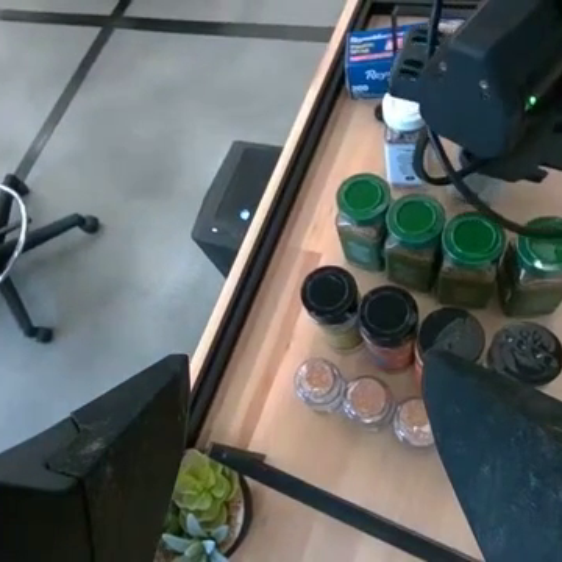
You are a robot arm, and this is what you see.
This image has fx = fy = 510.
If I want the fingers aimed exactly at the small green plant seen at (206, 489), how do I shift them without going forward?
Answer: Lining the jaws up with the small green plant seen at (206, 489) requires a translation of 53 millimeters left and 255 millimeters down.
In the camera on the hand, the silver-lidded spice jar seen at (320, 383) is how much up or down from the gripper center line?
Answer: In the tool frame, the silver-lidded spice jar seen at (320, 383)'s up/down displacement from the approach line is 159 millimeters down.
lateral offset of the silver-lidded spice jar seen at (320, 383) from the gripper fingers?
Answer: The side offset from the fingertips to the silver-lidded spice jar seen at (320, 383) works out to 41 millimeters right.
How far is the silver-lidded spice jar seen at (320, 383) beyond where the jaws currently end, along the gripper axis?
Answer: The fingertips would draw level with the silver-lidded spice jar seen at (320, 383) after a forward move of 261 millimeters.
What's the along-axis gap between the gripper tips and the small green plant seen at (206, 489)?
Answer: Along the tool axis, the small green plant seen at (206, 489) sits beyond the tool tip by 248 millimeters.
